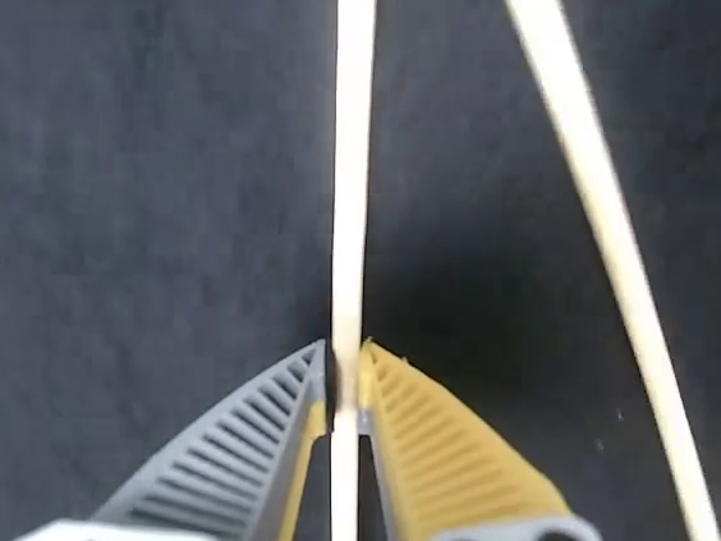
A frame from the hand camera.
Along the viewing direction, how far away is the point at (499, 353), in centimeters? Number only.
12.3
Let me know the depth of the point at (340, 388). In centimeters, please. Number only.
12.2
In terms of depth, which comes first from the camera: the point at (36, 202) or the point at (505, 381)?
point at (36, 202)
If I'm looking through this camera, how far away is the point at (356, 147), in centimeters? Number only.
10.3
